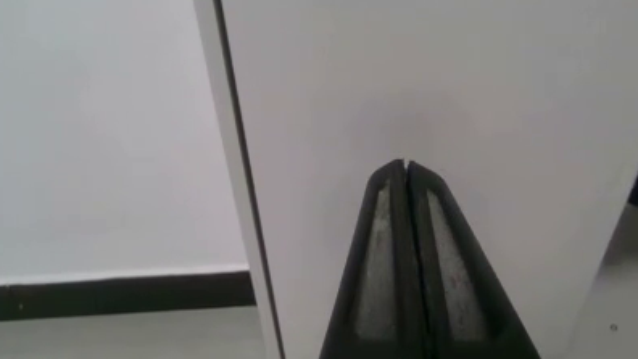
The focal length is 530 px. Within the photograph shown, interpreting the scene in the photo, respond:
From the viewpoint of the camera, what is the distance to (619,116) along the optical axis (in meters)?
0.292

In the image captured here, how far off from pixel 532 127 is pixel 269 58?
151 millimetres

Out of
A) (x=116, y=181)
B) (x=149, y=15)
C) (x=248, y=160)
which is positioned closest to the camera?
(x=248, y=160)

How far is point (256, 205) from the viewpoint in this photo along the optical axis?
1.030ft

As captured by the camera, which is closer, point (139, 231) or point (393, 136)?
point (393, 136)

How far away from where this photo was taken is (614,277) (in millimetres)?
614

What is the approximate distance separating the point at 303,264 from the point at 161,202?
379 mm

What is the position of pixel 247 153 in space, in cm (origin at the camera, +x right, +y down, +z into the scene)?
(-3.8, -1.4, 29.3)

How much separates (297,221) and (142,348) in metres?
0.524

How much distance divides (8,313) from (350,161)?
69.0cm

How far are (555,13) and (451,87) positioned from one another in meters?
0.060

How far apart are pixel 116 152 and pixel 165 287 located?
0.220 meters

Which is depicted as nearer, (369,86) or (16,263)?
(369,86)

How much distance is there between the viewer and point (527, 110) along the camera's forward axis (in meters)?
0.285

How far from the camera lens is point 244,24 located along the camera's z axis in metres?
0.249

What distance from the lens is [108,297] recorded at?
76.4 cm

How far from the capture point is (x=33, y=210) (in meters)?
0.686

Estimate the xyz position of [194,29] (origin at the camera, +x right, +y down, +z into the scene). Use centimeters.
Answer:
(-12.2, -14.8, 54.4)

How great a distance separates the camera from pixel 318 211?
321mm

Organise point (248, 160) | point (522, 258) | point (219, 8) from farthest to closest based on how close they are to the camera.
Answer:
point (522, 258) → point (248, 160) → point (219, 8)

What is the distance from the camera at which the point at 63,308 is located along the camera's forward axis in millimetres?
774

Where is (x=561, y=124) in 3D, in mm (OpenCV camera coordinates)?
(138, -31, 293)

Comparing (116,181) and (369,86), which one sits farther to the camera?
(116,181)
